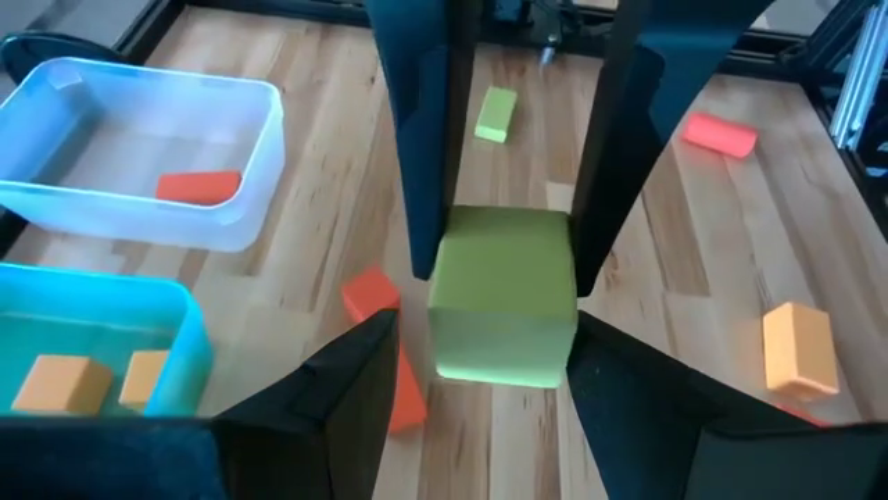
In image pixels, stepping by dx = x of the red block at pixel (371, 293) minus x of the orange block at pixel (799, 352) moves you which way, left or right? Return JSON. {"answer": "left"}
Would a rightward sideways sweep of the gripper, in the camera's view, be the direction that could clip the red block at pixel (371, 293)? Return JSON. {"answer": "no"}
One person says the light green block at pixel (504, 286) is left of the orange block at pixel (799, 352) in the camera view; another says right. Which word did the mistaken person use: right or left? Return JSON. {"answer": "right"}
